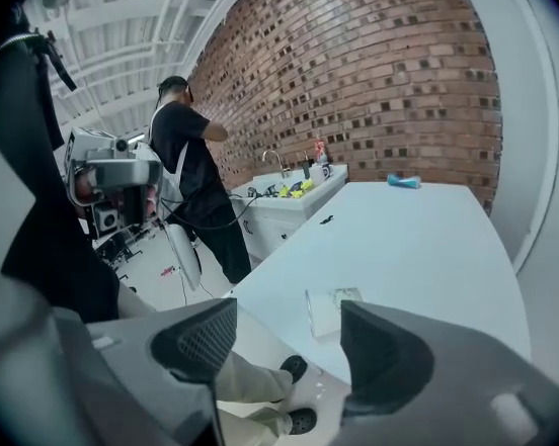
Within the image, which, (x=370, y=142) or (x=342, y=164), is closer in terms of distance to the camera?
(x=370, y=142)

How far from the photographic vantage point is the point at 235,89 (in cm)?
111.0

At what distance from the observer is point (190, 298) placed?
1392mm

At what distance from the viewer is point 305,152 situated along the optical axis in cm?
103.3

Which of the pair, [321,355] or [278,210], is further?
[278,210]

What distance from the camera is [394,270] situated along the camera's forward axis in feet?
0.868

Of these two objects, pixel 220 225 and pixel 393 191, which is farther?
pixel 220 225

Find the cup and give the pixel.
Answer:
(331, 308)

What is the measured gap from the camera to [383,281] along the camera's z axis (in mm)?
256

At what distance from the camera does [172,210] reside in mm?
637

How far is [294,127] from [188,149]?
2.373 ft

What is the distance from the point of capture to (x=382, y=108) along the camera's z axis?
56.3 centimetres

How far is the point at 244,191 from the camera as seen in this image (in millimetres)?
1283

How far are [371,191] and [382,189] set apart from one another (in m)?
0.052

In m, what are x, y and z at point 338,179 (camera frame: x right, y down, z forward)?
(0.339, -0.251, 0.823)

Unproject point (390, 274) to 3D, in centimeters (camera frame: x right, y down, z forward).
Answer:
(22.6, 10.7, 26.2)

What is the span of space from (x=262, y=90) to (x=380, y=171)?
103.2cm

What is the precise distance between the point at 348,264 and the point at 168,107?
0.929m
